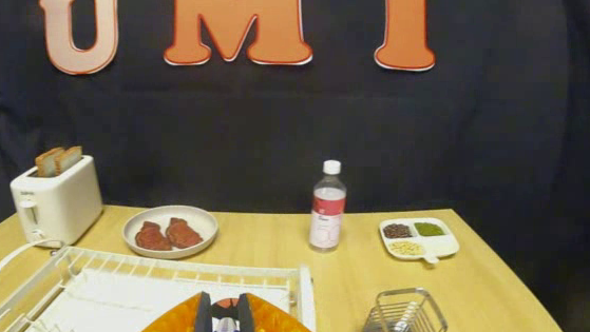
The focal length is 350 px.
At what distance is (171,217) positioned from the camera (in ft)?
2.32

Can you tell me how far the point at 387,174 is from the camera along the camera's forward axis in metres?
0.84

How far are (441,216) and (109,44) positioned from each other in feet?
3.11

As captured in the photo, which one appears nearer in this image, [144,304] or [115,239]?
[144,304]

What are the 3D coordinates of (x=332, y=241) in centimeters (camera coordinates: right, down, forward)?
(7.3, 15.8, 61.9)

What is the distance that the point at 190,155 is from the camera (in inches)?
32.14

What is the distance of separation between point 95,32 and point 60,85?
0.20 meters

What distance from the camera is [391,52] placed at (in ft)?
2.42

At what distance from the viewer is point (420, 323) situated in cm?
36.8

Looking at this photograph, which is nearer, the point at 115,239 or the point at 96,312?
the point at 96,312

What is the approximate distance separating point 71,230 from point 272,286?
1.321 feet

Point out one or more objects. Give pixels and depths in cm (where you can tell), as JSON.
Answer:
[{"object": "wire basket", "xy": [402, 329]}, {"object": "white toaster", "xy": [55, 199], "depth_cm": 50.8}, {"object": "divided dish", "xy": [418, 238], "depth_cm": 64.6}, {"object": "white wire dish rack", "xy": [86, 299]}, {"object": "clear bottle", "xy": [327, 207]}]

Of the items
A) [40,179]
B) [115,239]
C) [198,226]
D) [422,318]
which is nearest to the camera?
[422,318]

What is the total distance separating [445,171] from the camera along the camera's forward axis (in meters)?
0.84

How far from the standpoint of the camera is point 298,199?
858 mm

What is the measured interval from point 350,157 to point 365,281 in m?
0.37

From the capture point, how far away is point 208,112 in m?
0.78

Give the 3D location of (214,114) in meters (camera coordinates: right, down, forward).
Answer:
(-0.185, -0.139, 0.782)
